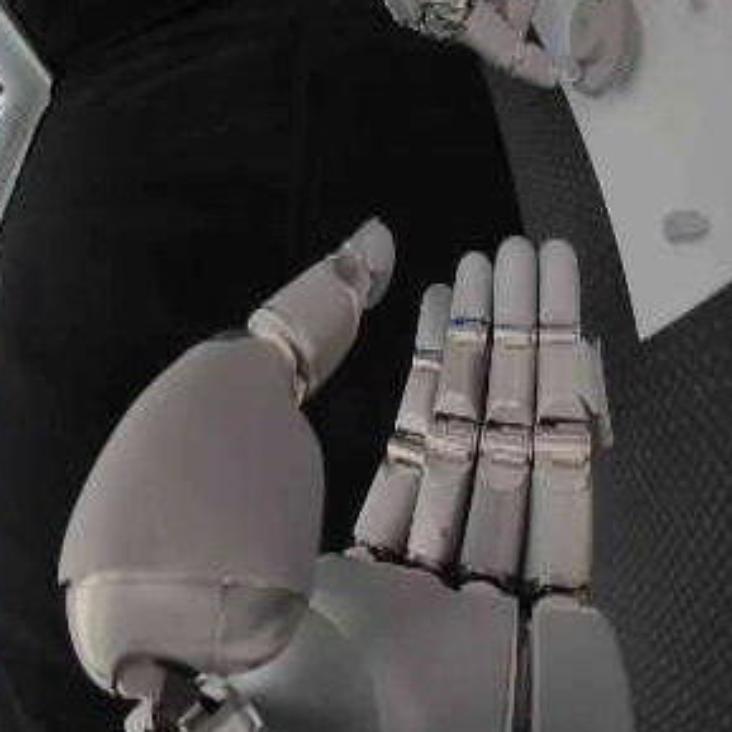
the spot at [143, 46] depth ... 101.2 cm.
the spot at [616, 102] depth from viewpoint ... 18.3 cm.
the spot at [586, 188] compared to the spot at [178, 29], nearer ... The spot at [586, 188].
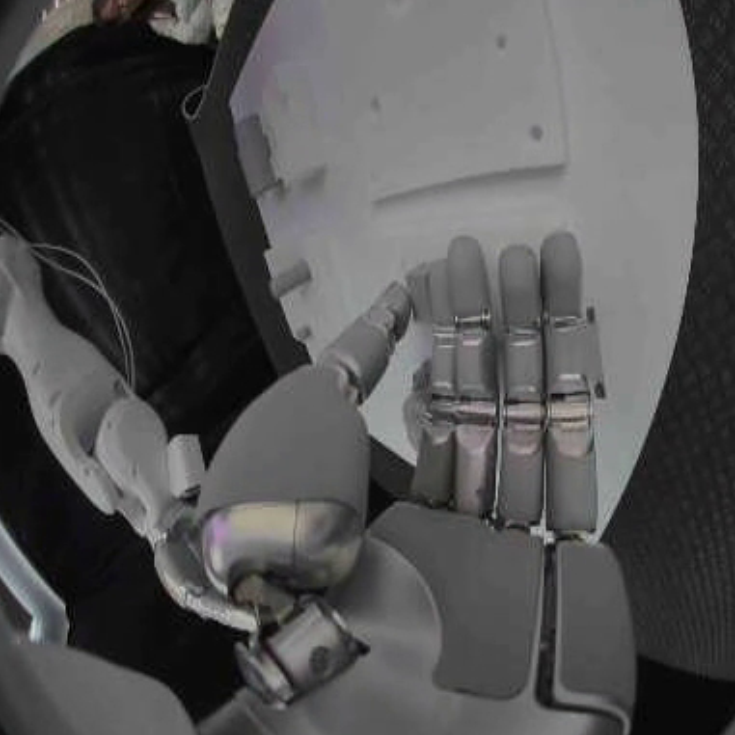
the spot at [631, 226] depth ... 5.7 cm.
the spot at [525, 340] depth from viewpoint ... 8.3 cm.
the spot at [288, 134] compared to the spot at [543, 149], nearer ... The spot at [543, 149].
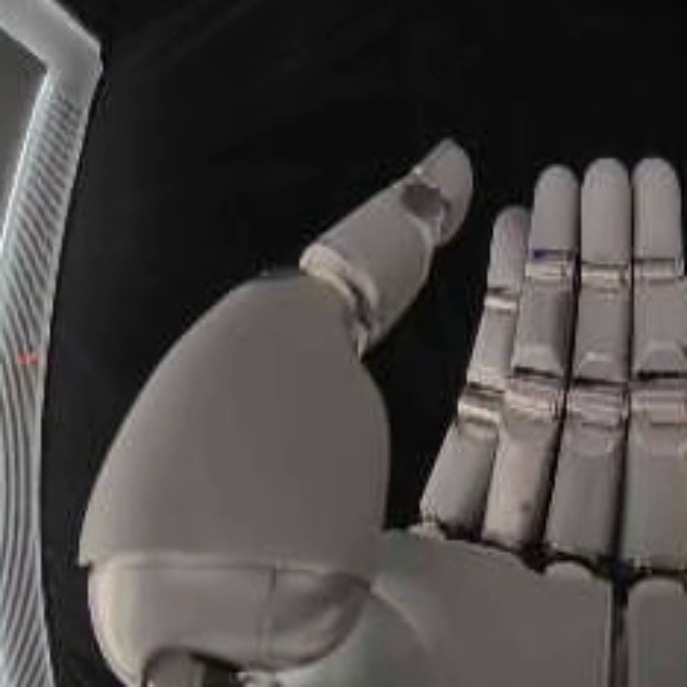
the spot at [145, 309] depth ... 100.5 cm.
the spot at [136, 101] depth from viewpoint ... 126.2 cm.
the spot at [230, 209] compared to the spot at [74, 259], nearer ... The spot at [230, 209].
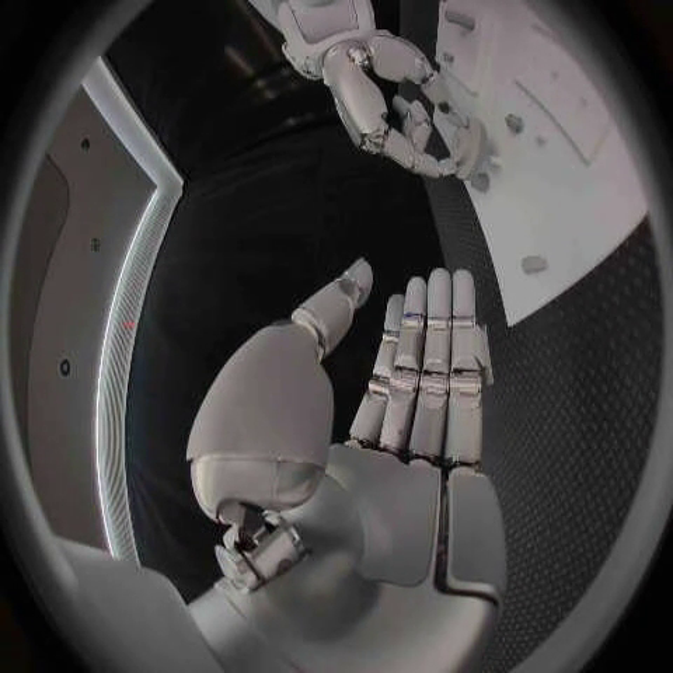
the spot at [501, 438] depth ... 19.3 cm.
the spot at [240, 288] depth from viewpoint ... 80.4 cm.
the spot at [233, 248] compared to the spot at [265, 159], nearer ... The spot at [233, 248].
